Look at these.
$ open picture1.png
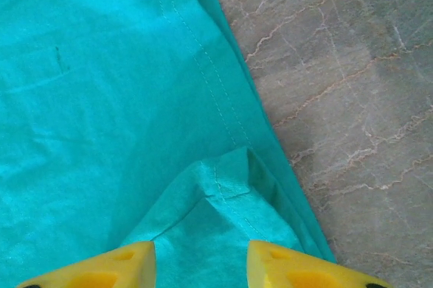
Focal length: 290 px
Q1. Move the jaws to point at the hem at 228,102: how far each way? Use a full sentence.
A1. In the plane at right angles to the fingers, the tool must move to align with the hem at 228,102 by 1 centimetre right and 3 centimetres up.

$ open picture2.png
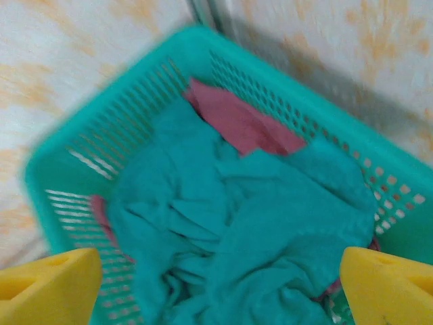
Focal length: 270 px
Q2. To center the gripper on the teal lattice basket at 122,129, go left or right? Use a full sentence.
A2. From the hand's current position, the teal lattice basket at 122,129 is to the left.

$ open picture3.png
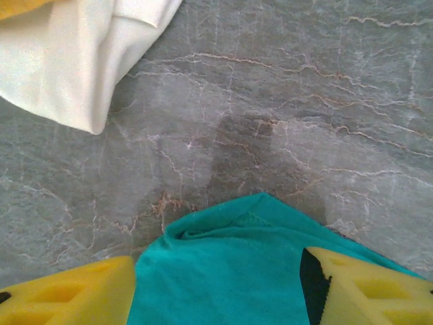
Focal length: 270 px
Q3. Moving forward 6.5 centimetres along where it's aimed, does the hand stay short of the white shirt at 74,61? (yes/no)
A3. no

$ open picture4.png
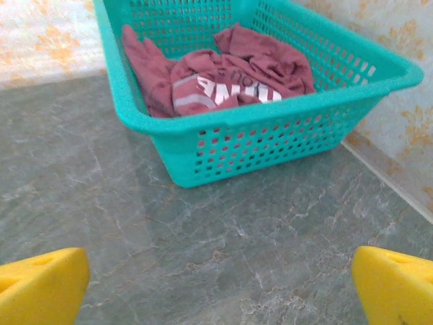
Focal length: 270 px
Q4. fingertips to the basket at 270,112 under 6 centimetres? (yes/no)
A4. no

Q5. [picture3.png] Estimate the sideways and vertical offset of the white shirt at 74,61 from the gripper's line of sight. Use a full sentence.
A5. The horizontal and vertical correction to target the white shirt at 74,61 is 5 centimetres left and 6 centimetres up.

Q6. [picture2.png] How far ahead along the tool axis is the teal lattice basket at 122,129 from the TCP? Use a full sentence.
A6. Moving straight along its axis, the tool tip reaches the level of the teal lattice basket at 122,129 after 24 centimetres.

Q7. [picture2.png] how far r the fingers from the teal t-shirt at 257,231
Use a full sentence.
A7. The Euclidean distance from the gripper fingertips to the teal t-shirt at 257,231 is 15 centimetres.

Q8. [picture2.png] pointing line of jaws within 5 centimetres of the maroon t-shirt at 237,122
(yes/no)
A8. yes

